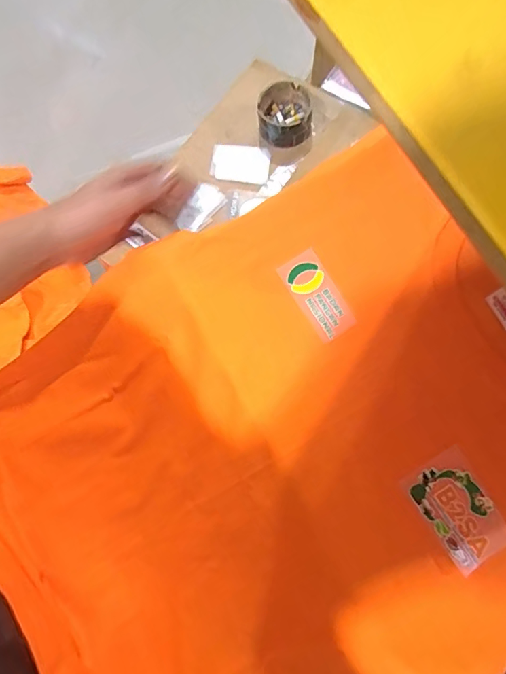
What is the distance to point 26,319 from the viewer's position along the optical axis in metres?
0.74

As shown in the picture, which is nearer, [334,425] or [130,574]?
[334,425]

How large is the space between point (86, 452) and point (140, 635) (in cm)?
16.8

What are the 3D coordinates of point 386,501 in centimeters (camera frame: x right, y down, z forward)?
(9.6, 11.9, 31.0)

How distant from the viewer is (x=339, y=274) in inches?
14.28

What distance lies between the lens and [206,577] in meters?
0.39

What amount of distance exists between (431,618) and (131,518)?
0.26m

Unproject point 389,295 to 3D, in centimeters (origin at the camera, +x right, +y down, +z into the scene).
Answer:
(11.3, -3.5, 35.7)

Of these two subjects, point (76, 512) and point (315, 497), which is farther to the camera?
point (76, 512)

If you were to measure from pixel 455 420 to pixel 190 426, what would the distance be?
0.22 metres

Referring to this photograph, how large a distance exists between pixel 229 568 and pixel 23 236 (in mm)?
334

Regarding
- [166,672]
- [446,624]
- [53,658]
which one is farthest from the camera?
[166,672]

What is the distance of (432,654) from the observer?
0.937 feet

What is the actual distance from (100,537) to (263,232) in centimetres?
31.5

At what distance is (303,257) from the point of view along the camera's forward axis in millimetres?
366

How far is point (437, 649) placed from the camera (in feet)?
0.94

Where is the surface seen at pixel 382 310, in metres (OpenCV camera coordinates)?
(0.107, -0.022, 0.354)

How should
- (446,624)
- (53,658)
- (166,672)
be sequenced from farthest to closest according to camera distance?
(166,672)
(53,658)
(446,624)

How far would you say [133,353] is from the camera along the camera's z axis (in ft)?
1.34

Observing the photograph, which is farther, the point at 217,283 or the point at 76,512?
the point at 76,512

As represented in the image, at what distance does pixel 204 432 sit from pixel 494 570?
0.777 feet

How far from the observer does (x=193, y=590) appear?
395mm

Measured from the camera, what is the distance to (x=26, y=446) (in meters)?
0.42
